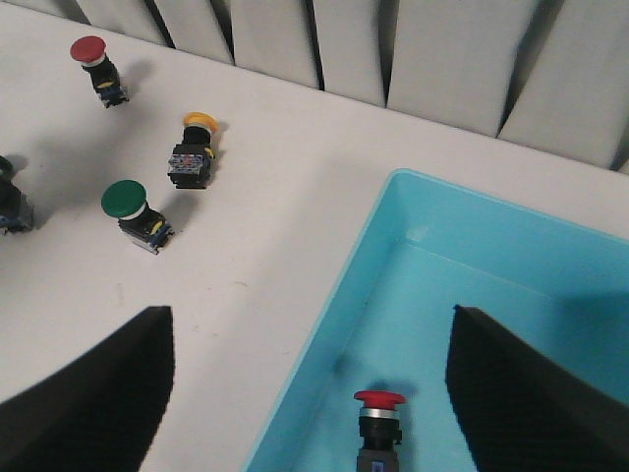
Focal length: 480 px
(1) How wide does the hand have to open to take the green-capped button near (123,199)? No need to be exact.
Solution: 0.04 m.
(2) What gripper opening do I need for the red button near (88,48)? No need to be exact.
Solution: 0.04 m.
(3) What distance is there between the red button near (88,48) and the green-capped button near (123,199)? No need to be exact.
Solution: 0.22 m.
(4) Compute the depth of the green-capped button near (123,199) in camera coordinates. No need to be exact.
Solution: 0.42 m.
